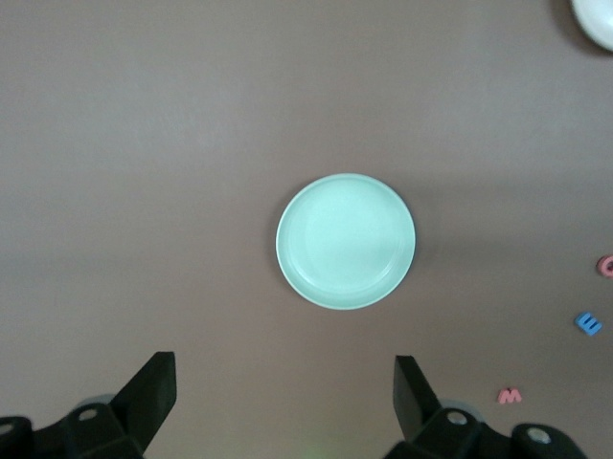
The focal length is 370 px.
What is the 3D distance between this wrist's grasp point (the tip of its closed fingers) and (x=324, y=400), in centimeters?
50.3

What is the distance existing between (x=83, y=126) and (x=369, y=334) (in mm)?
521

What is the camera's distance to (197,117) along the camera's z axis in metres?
0.514

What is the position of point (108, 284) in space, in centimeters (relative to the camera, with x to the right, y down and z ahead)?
(-30.9, 7.8, 56.7)

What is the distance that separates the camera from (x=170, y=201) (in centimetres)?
54.0

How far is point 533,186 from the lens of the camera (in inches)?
21.40

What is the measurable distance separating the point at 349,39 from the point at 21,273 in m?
0.590

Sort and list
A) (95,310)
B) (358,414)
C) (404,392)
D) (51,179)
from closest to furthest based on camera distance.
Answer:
(404,392) → (51,179) → (95,310) → (358,414)

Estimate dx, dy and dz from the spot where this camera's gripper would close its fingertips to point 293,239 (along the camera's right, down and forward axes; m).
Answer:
(-0.013, -0.053, 0.383)

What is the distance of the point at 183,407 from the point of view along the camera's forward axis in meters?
0.616

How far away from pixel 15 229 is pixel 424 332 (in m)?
0.643

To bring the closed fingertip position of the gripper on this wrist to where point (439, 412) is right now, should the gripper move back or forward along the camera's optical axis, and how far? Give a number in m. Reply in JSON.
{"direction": "back", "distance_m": 0.054}

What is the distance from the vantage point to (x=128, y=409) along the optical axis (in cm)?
11.4

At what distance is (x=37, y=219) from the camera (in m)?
0.542

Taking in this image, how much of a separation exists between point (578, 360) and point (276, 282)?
517mm

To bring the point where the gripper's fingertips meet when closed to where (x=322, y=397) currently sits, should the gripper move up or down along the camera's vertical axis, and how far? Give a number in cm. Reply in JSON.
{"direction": "down", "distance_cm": 21.1}

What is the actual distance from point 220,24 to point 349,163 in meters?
0.252

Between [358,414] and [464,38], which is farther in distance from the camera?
[358,414]

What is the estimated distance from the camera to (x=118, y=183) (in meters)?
0.533

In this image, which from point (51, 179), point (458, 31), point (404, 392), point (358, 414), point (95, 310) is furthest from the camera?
point (358, 414)

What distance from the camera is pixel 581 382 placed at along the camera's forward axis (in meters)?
0.619

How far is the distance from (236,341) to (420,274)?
30.8 centimetres

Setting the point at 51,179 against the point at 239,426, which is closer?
the point at 51,179

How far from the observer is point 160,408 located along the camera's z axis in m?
0.135

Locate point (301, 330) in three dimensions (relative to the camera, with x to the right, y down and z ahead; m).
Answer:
(-0.013, 0.154, 0.589)

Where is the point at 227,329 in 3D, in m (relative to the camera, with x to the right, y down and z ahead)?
(-0.130, 0.152, 0.586)
